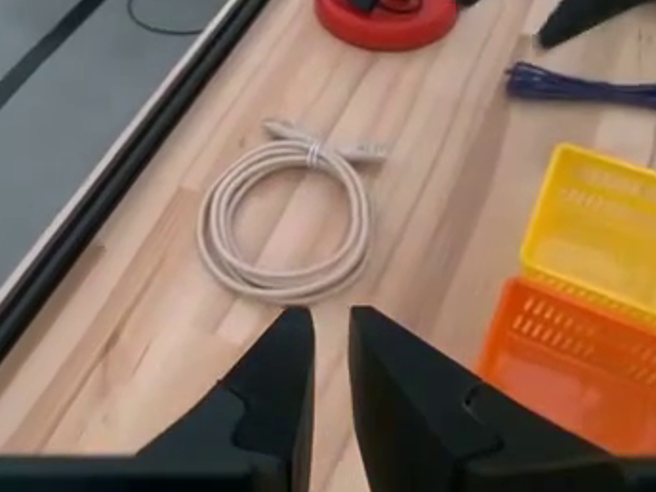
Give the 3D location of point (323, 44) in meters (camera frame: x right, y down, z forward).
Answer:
(-0.006, -0.200, 0.609)

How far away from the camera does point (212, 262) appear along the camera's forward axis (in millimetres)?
481

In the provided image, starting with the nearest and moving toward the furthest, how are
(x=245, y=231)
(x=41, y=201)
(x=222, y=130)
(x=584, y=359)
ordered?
(x=584, y=359), (x=245, y=231), (x=222, y=130), (x=41, y=201)

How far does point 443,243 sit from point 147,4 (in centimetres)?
178.6

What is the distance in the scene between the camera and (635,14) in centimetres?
63.4

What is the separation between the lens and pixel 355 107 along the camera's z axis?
22.34 inches

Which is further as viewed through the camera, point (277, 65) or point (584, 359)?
point (277, 65)

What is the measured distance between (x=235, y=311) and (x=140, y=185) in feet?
0.485

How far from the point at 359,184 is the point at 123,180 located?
200 millimetres

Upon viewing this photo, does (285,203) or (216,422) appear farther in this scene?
(285,203)

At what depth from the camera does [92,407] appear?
0.426m

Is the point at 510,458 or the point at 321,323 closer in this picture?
the point at 510,458

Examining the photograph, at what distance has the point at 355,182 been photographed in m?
0.510

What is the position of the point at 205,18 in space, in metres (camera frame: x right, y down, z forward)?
(-0.393, -0.725, 1.917)

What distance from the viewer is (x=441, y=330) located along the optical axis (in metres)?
0.461

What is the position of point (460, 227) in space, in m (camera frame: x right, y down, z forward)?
(0.105, -0.015, 0.505)

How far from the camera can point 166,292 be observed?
471 mm

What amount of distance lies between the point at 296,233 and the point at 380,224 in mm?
68

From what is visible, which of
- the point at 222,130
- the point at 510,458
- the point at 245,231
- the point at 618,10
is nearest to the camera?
the point at 510,458

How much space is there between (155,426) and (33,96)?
1611 millimetres

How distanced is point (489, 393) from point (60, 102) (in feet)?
6.165

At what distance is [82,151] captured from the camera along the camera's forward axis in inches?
63.95

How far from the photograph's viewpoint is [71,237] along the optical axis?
0.481 m
